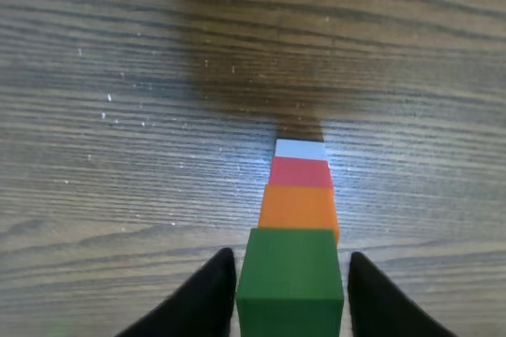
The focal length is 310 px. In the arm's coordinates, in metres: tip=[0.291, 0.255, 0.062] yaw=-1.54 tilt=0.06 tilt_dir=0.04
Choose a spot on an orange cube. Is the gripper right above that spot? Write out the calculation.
Orange cube: pixel (298, 208)
Where the gripper would land: (290, 265)
Offset right in the picture ≈ 0.002 m
Offset up in the picture ≈ 0.013 m
Picture right, in the arm's axes = (cos(yaw), sin(yaw)) = (cos(-1.54), sin(-1.54)) = (0.031, -1.000)
Picture up, in the arm's axes = (-sin(yaw), cos(yaw)) = (1.000, 0.031)
Move = offset right × picture right + offset up × picture up = 0.002 × (0.031, -1.000) + 0.013 × (1.000, 0.031) = (0.013, -0.002) m
Goal = tip + move = (0.291, 0.255) + (0.013, -0.002) = (0.304, 0.253) m
Length of the move = √(0.013² + (-0.002)²) = 0.013 m
Lined up (within 0.02 m)? 0.013 < 0.02, so yes
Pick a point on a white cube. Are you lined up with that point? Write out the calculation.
White cube: pixel (299, 149)
Where the gripper would land: (290, 265)
Offset right in the picture ≈ 0.003 m
Offset up in the picture ≈ 0.015 m
Picture right, in the arm's axes = (cos(yaw), sin(yaw)) = (cos(-1.54), sin(-1.54)) = (0.031, -1.000)
Picture up, in the arm's axes = (-sin(yaw), cos(yaw)) = (1.000, 0.031)
Move = offset right × picture right + offset up × picture up = 0.003 × (0.031, -1.000) + 0.015 × (1.000, 0.031) = (0.015, -0.003) m
Goal = tip + move = (0.291, 0.255) + (0.015, -0.003) = (0.306, 0.252) m
Length of the move = √(0.015² + (-0.003)²) = 0.015 m
Lined up (within 0.02 m)? 0.015 < 0.02, so yes
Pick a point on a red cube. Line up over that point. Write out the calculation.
Red cube: pixel (299, 172)
Where the gripper would land: (290, 265)
Offset right in the picture ≈ 0.002 m
Offset up in the picture ≈ 0.015 m
Picture right, in the arm's axes = (cos(yaw), sin(yaw)) = (cos(-1.54), sin(-1.54)) = (0.031, -1.000)
Picture up, in the arm's axes = (-sin(yaw), cos(yaw)) = (1.000, 0.031)
Move = offset right × picture right + offset up × picture up = 0.002 × (0.031, -1.000) + 0.015 × (1.000, 0.031) = (0.015, -0.002) m
Goal = tip + move = (0.291, 0.255) + (0.015, -0.002) = (0.306, 0.253) m
Length of the move = √(0.015² + (-0.002)²) = 0.015 m
Lined up before moving (within 0.02 m)? 0.015 < 0.02, so yes
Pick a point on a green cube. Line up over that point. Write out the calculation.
Green cube: pixel (290, 267)
Where the gripper would land: (290, 265)
Offset right in the picture ≈ 0.000 m
Offset up in the picture ≈ 0.011 m
Picture right, in the arm's axes = (cos(yaw), sin(yaw)) = (cos(-1.54), sin(-1.54)) = (0.031, -1.000)
Picture up, in the arm's axes = (-sin(yaw), cos(yaw)) = (1.000, 0.031)
Move = offset right × picture right + offset up × picture up = 0.000 × (0.031, -1.000) + 0.011 × (1.000, 0.031) = (0.011, 0.000) m
Goal = tip + move = (0.291, 0.255) + (0.011, 0.000) = (0.302, 0.255) m
Length of the move = √(0.011² + 0.000²) = 0.011 m
Lined up before moving (within 0.02 m)? 0.011 < 0.02, so yes
